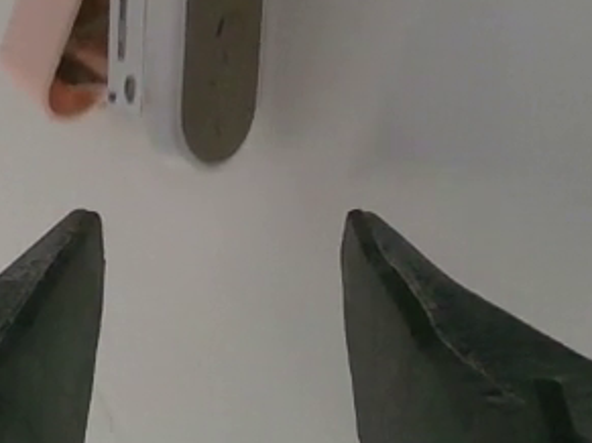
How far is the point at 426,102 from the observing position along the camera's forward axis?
6.26 inches

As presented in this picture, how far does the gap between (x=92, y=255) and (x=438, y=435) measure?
0.064 metres

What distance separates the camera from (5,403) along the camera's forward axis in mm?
80

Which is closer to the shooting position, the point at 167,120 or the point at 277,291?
the point at 167,120

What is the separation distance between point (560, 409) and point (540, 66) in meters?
0.090

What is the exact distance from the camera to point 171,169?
18.6 centimetres

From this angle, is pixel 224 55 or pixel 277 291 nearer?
pixel 224 55

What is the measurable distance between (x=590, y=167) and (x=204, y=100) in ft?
0.218

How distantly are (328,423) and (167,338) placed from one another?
0.130 ft

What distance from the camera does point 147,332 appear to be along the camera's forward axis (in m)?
0.195

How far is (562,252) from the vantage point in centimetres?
15.3

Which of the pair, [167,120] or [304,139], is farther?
[304,139]

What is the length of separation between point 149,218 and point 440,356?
113 millimetres

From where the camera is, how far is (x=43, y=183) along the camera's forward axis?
0.202 m

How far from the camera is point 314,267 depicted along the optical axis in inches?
6.87

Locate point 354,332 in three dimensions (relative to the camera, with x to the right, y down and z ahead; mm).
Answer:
(8, 16, 133)

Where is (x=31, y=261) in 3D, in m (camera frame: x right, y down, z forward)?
(-0.035, 0.005, 0.116)

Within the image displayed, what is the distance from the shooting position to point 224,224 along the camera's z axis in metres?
0.182

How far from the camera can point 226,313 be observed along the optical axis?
18.5cm

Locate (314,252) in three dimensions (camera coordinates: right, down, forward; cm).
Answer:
(0.3, 0.6, 17.4)

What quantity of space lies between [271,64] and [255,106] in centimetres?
1.1
